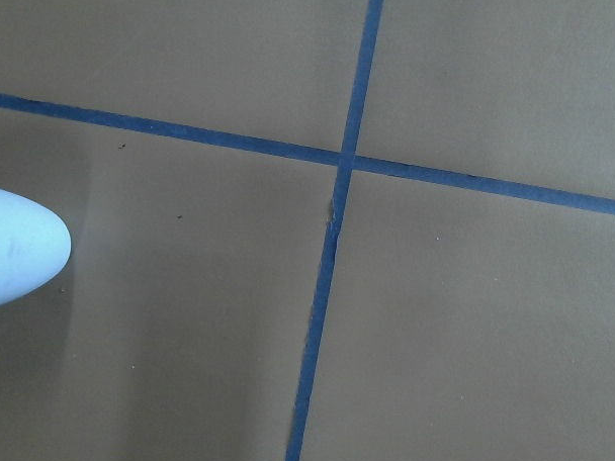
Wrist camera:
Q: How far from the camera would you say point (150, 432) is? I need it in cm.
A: Point (150, 432) has a depth from the camera of 33.3 centimetres.
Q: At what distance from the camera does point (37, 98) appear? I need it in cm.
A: In this image, the depth of point (37, 98) is roughly 33.5 centimetres.
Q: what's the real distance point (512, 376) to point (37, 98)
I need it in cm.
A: Going straight from point (512, 376) to point (37, 98) covers 39.1 centimetres.
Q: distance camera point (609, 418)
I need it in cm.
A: In this image, the depth of point (609, 418) is roughly 32.8 centimetres.
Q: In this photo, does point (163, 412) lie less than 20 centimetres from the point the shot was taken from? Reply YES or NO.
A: NO
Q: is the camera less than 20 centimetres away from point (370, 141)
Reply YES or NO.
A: NO
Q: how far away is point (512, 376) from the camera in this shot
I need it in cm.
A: Seen from the camera, point (512, 376) lies at a depth of 32.9 centimetres.
